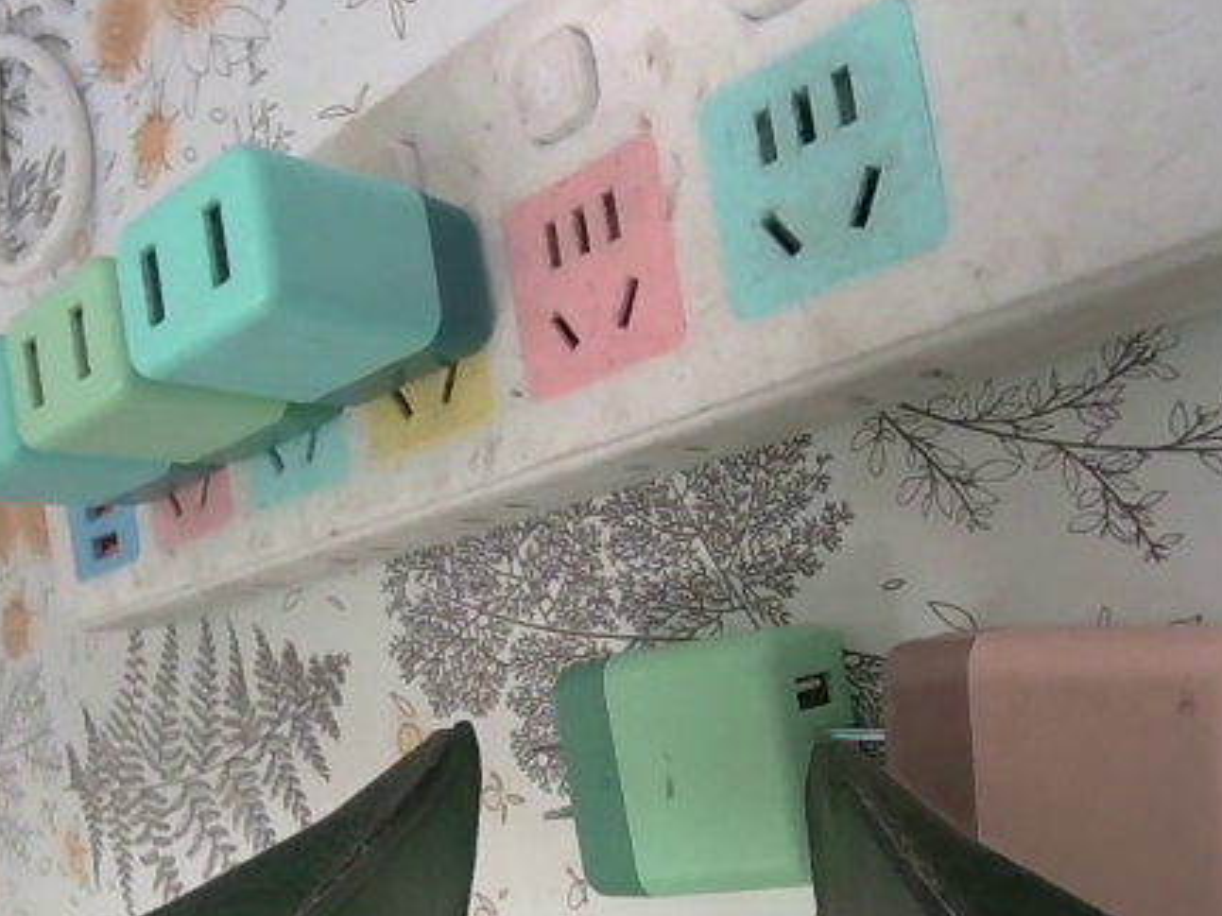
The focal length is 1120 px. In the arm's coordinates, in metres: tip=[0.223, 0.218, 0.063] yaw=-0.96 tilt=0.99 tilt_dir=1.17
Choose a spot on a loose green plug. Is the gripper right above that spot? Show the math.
Loose green plug: pixel (696, 772)
Going straight down, the gripper lands at: (755, 737)
Gap right in the image ≈ -0.011 m
Gap up in the image ≈ -0.007 m
Image right, in the arm's axes = (cos(yaw), sin(yaw)) = (cos(-0.96), sin(-0.96)) = (0.574, -0.819)
Image up, in the arm's axes = (-sin(yaw), cos(yaw)) = (0.819, 0.574)
Move = gap right × image right + gap up × image up = -0.011 × (0.574, -0.819) + (-0.007) × (0.819, 0.574) = (-0.012, 0.005) m
Target = tip + move = (0.223, 0.218) + (-0.012, 0.005) = (0.211, 0.223) m
Length of the move = √((-0.012)² + 0.005²) = 0.013 m
Lined up (within 0.02 m)? 0.013 < 0.02, so yes
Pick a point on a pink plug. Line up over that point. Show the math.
Pink plug: pixel (1104, 772)
Going straight down, the gripper lands at: (755, 737)
Gap right in the image ≈ 0.051 m
Gap up in the image ≈ 0.001 m
Image right, in the arm's axes = (cos(yaw), sin(yaw)) = (cos(-0.96), sin(-0.96)) = (0.574, -0.819)
Image up, in the arm's axes = (-sin(yaw), cos(yaw)) = (0.819, 0.574)
Move = gap right × image right + gap up × image up = 0.051 × (0.574, -0.819) + 0.001 × (0.819, 0.574) = (0.030, -0.041) m
Target = tip + move = (0.223, 0.218) + (0.030, -0.041) = (0.253, 0.177) m
Length of the move = √(0.030² + (-0.041)²) = 0.051 m
Lined up already (within 0.02 m)? 0.051 ≥ 0.02, so no
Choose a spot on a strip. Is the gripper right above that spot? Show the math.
Strip: pixel (1030, 242)
Going straight down, the gripper lands at: (755, 737)
Gap right in the image ≈ 0.041 m
Gap up in the image ≈ 0.066 m
Image right, in the arm's axes = (cos(yaw), sin(yaw)) = (cos(-0.96), sin(-0.96)) = (0.574, -0.819)
Image up, in the arm's axes = (-sin(yaw), cos(yaw)) = (0.819, 0.574)
Move = gap right × image right + gap up × image up = 0.041 × (0.574, -0.819) + 0.066 × (0.819, 0.574) = (0.078, 0.004) m
Target = tip + move = (0.223, 0.218) + (0.078, 0.004) = (0.301, 0.222) m
Length of the move = √(0.078² + 0.004²) = 0.078 m
Lined up (within 0.02 m)? 0.078 ≥ 0.02, so no
